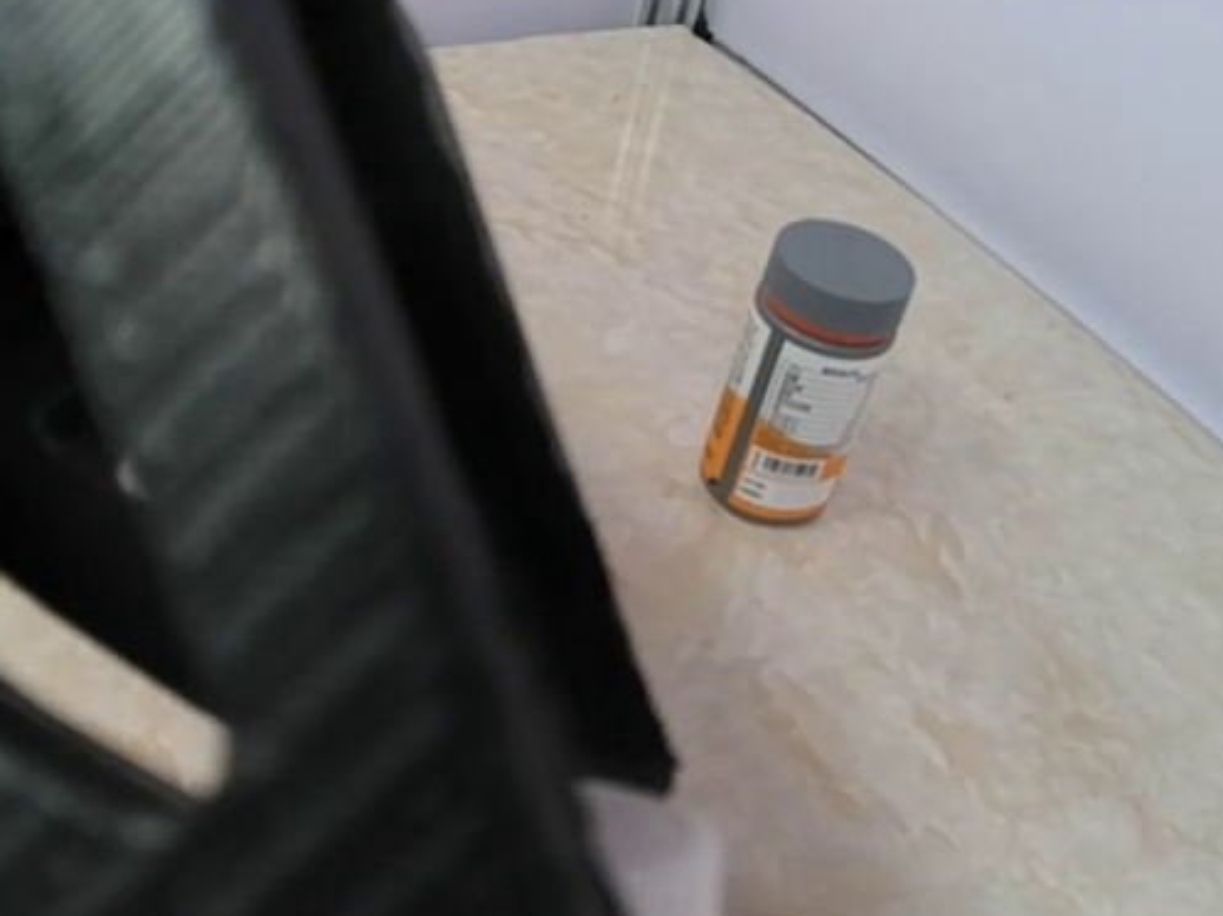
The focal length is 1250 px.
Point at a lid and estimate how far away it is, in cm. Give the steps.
Position in the image: (837, 284)
Edges: (771, 255), (903, 308)
Span in the image = √((903 − 771)² + (308 − 255)²) = 142 px
True span ≈ 4.8 cm
Distance from the camera = focal length × true span / span in the image = 1250 × 4.8 / 142 = 42.3 cm
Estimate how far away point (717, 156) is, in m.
0.683
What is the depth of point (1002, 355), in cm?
58.3
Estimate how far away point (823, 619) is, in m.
0.447
